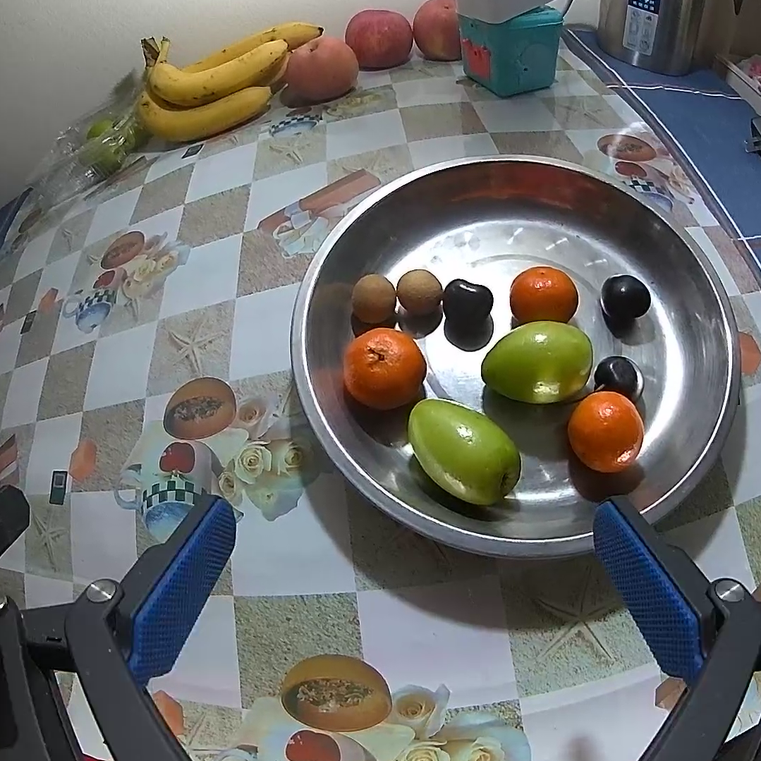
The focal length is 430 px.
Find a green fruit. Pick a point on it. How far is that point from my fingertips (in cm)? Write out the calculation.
Where the fingertips would meet: pixel (414, 495), depth ≈ 12.9 cm
Green fruit: pixel (462, 450), depth ≈ 17.8 cm
Forward = object depth − fingertip depth = 17.8 − 12.9 = 4.9 cm
Right of the fingertips ≈ 2.0 cm
Down from the fingertips ≈ -0.6 cm
Straight-line distance = √(forward² + right² + down²) = √(4.9² + 2.0² + (-0.6)²) = 5.3 cm
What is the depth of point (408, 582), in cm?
18.5
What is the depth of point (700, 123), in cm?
30.5
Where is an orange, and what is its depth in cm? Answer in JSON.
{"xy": [603, 431], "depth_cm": 17.4}
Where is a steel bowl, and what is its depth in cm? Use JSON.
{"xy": [482, 221], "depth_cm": 26.6}
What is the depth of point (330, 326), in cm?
22.8
